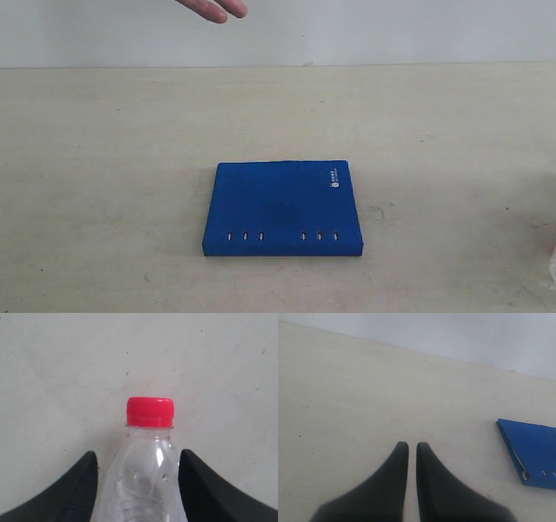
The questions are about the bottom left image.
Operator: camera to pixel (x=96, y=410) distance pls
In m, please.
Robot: 0.180 metres
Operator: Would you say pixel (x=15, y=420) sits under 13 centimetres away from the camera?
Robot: No
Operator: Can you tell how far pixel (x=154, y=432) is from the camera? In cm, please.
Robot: 16.3 centimetres
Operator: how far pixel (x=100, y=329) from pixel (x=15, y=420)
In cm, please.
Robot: 11.3 centimetres
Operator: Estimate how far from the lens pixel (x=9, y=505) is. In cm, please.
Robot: 19.9 centimetres
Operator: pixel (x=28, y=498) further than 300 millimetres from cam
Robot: No
